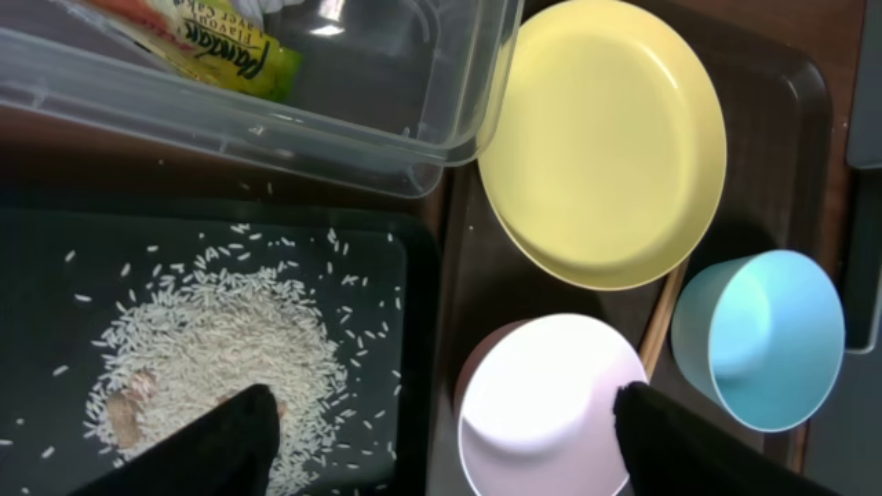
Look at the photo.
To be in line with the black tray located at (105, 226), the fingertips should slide 0.171 m to the left.
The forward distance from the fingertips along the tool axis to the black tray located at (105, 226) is 0.135 m.
